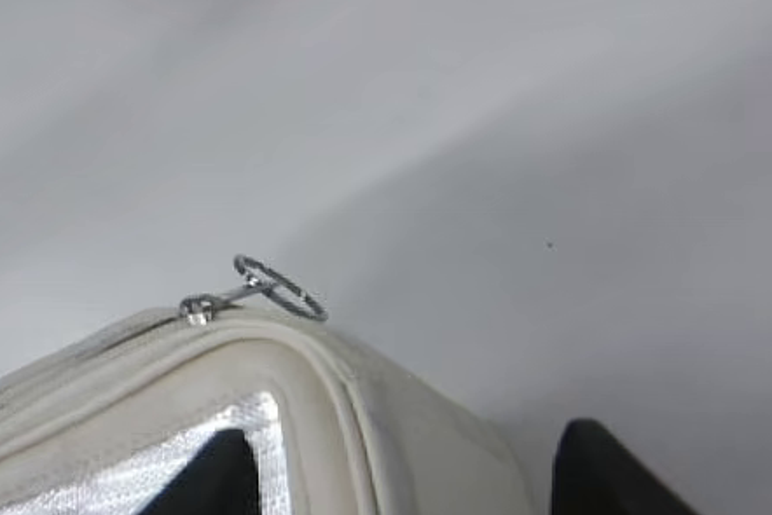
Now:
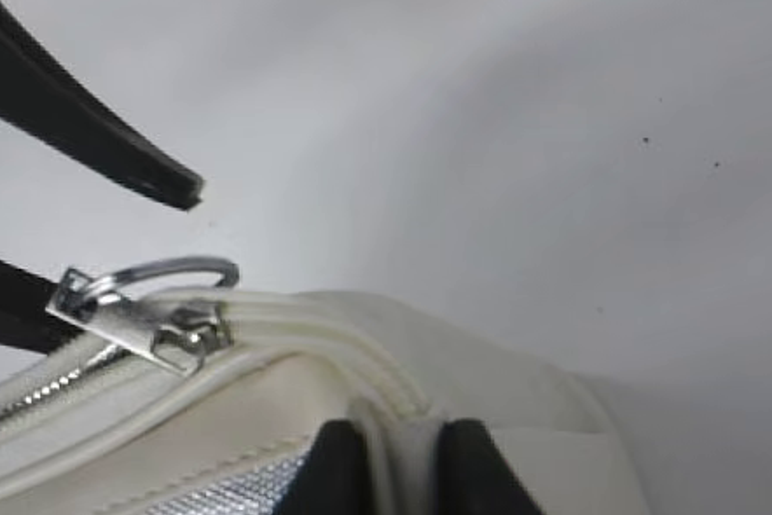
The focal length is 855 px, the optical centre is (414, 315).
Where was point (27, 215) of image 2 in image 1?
[57, 285]
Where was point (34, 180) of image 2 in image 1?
[66, 258]
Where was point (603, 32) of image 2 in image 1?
[510, 170]
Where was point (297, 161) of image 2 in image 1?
[284, 250]
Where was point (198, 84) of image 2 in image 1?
[209, 191]
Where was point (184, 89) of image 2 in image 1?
[198, 194]
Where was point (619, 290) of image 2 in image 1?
[514, 348]
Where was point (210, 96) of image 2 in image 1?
[218, 200]
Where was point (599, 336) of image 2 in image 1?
[500, 380]
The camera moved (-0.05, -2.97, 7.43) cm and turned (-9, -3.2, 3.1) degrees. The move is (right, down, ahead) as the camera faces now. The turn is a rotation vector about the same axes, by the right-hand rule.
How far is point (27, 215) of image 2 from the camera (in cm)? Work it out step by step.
In image 1: (57, 285)
Lens distortion: small
Without the rotation = (57, 285) rotated by (9, 3.2, -3.1) degrees = (102, 169)
Disparity in x = 102 - 27 = 75 px
Pixels from centre = 102 - 414 = -312 px
Depth = (focal length × move right - pixels from centre × move ahead) / disparity = (855 × (-0.05) - (-312) × 7.43) / 75 = (-42.75 - (-2318.16)) / 75 = 2275.41 / 75 = 30.3 cm
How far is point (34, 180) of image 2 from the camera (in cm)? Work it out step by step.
In image 1: (66, 258)
Lens distortion: small
Without the rotation = (66, 258) rotated by (9, 3.2, -3.1) degrees = (108, 141)
Disparity in x = 108 - 34 = 74 px
Pixels from centre = 108 - 414 = -306 px
Depth = (focal length × move right - pixels from centre × move ahead) / disparity = (855 × (-0.05) - (-306) × 7.43) / 74 = (-42.75 - (-2273.58)) / 74 = 2230.83 / 74 = 30.1 cm
